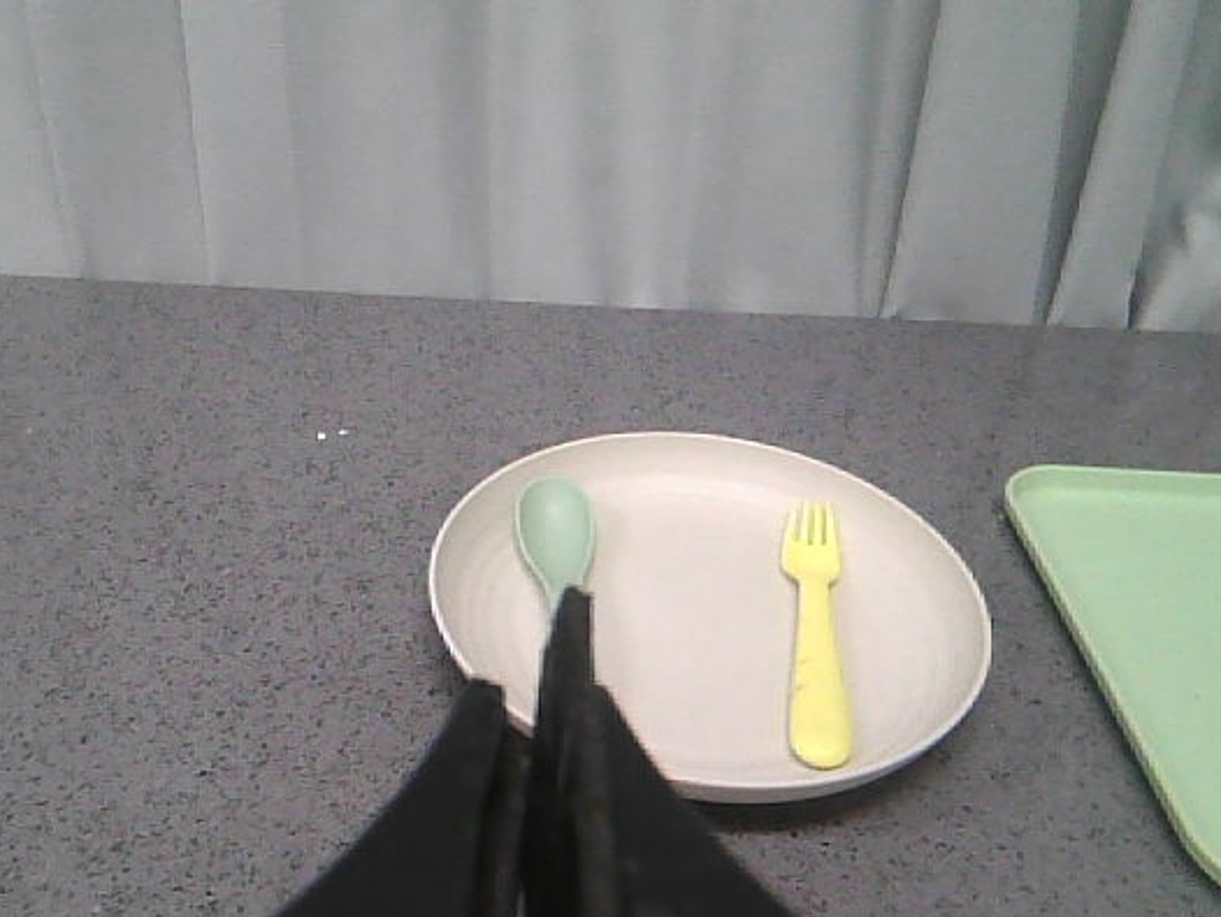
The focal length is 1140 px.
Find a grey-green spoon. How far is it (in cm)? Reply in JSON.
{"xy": [553, 523], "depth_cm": 50.7}
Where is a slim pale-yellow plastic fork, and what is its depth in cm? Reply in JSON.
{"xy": [820, 732], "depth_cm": 42.6}
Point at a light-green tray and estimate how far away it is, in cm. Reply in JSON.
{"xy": [1161, 567], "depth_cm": 53.3}
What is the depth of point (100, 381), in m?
0.641
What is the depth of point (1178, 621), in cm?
50.2
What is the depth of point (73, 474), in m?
0.564
